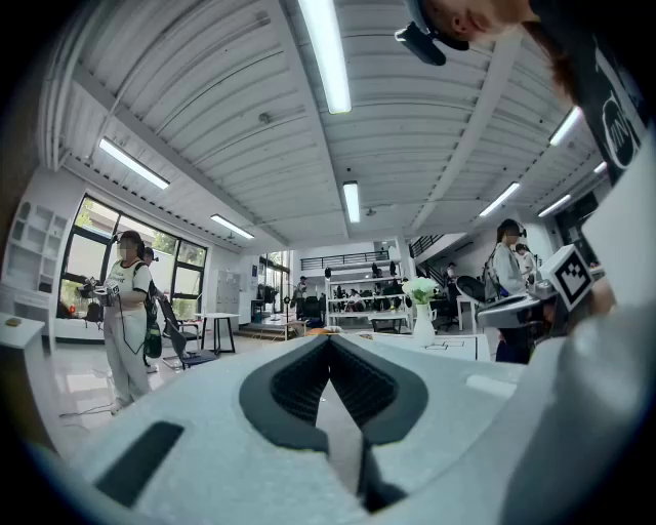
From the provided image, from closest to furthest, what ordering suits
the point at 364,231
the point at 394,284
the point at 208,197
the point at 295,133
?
the point at 295,133 → the point at 208,197 → the point at 394,284 → the point at 364,231

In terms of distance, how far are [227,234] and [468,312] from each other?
25.237 feet

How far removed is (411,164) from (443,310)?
3.63 meters

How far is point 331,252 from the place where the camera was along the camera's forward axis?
17.191 ft

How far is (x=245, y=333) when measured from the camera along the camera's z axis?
3941 millimetres

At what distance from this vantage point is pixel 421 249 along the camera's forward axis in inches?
192.08

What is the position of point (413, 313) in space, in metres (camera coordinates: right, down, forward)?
(2.033, 1.323, 3.306)

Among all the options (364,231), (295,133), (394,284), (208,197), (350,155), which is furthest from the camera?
(364,231)

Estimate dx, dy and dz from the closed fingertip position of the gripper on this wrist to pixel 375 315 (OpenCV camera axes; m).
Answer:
(0.918, 1.072, 2.744)

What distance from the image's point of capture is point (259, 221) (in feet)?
11.39

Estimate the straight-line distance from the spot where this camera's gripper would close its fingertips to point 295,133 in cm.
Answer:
217.6

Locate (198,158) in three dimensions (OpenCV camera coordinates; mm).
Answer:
(-1858, -1426, 1590)

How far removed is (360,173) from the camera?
2306mm

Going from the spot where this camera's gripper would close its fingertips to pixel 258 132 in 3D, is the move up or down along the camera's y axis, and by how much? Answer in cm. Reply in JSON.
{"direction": "up", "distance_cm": 156.3}

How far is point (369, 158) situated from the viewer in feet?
6.54

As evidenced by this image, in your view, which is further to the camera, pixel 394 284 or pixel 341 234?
pixel 341 234

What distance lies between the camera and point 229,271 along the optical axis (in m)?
4.15

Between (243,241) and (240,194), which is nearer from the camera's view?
(240,194)

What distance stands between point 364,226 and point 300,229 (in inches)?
69.06

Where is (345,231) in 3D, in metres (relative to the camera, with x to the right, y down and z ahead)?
(0.455, -0.693, 3.945)

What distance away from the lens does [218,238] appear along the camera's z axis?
13.629 feet

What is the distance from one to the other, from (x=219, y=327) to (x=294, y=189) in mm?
4076

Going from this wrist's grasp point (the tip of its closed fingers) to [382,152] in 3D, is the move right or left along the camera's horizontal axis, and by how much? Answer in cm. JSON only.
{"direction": "right", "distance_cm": 76.3}

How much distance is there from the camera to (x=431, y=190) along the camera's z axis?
2609 millimetres

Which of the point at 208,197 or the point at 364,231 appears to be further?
the point at 364,231

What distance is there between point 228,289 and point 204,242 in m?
1.56

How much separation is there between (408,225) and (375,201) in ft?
5.52
